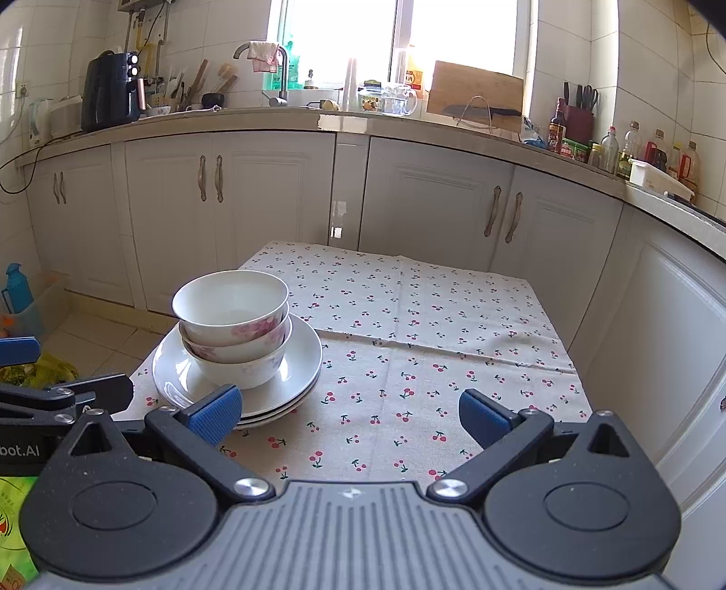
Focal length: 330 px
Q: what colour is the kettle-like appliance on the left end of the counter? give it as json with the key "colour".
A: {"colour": "black"}
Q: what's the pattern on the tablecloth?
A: it has little red cherry-like shapes scattered over a white background.
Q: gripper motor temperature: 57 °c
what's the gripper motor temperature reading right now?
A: the gripper motor is reading 57 °c.
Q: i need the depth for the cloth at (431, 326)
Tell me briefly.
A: That's 47.3cm.
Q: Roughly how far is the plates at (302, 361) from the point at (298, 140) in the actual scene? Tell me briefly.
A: About 67.8cm, straight-line.
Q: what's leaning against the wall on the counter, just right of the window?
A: a wooden cutting board
